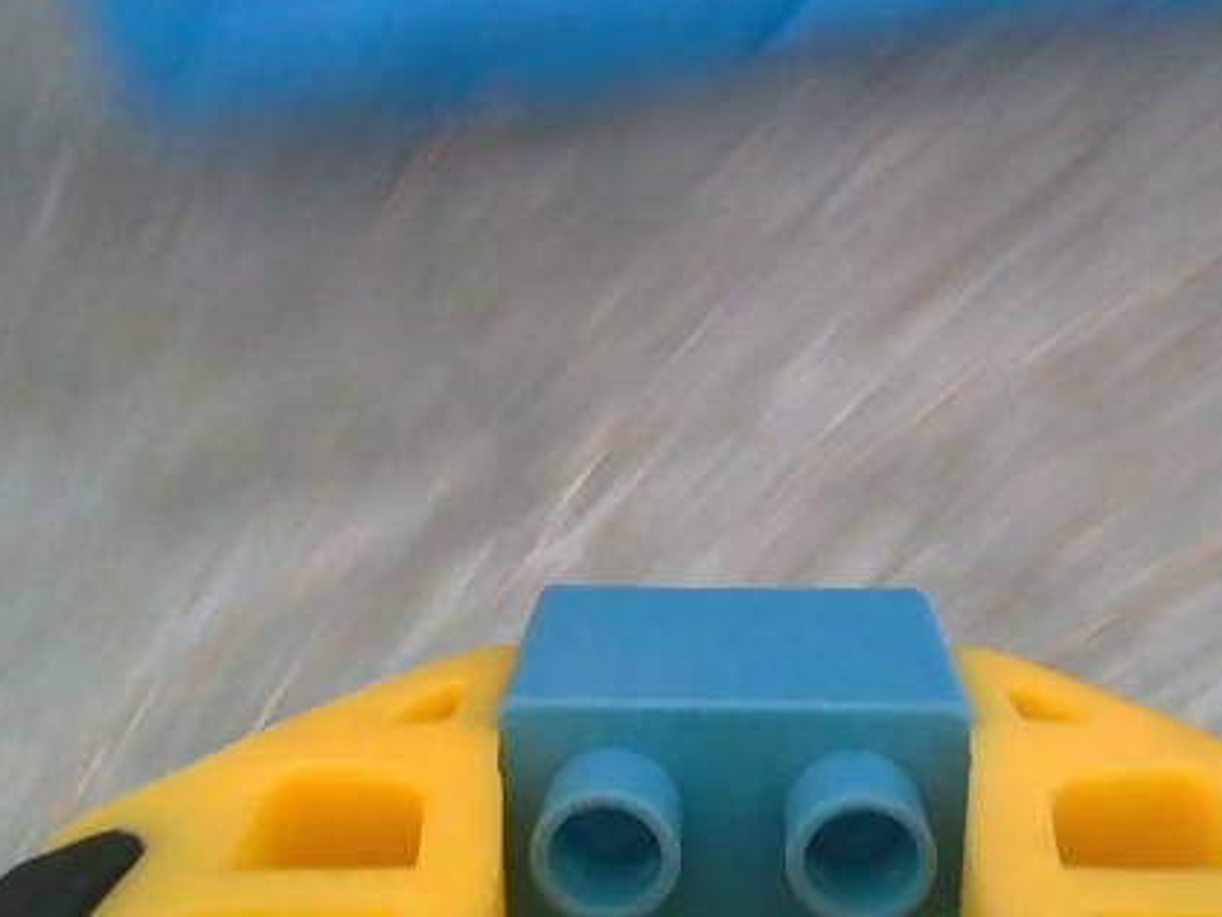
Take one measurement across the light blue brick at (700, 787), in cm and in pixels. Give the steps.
Actual size: about 2.9 cm
Opposite edges: (504, 787), (964, 787)
Size in the image = 964 - 504 = 460 px
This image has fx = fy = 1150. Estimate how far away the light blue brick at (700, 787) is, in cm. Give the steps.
Distance from the camera = focal length * actual size / size in the image = 1150 * 2.9 / 460 = 7.2 cm
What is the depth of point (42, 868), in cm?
6.0
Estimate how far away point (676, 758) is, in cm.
7.0
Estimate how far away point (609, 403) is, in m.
0.227
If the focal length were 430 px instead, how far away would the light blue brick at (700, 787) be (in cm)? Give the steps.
Distance from the camera = focal length * actual size / size in the image = 430 * 2.9 / 460 = 2.7 cm
